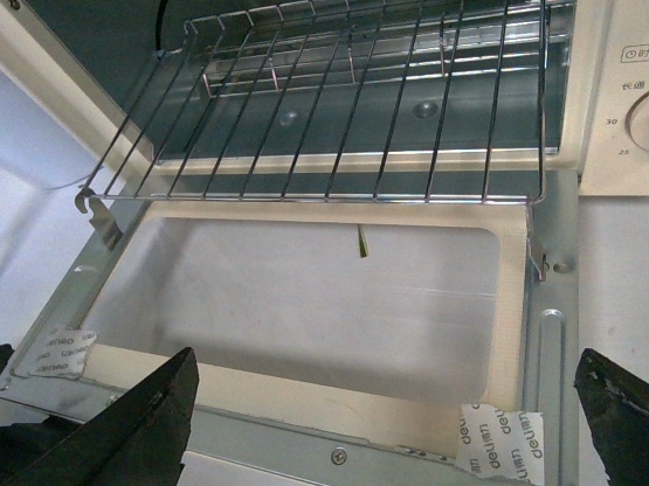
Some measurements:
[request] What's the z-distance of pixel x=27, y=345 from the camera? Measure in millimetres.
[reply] 271 mm.
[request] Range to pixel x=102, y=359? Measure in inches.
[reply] 9.9 in.
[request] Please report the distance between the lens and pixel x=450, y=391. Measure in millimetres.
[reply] 221 mm.
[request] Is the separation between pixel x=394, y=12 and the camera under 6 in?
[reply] No.
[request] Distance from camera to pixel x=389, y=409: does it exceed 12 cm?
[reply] Yes.
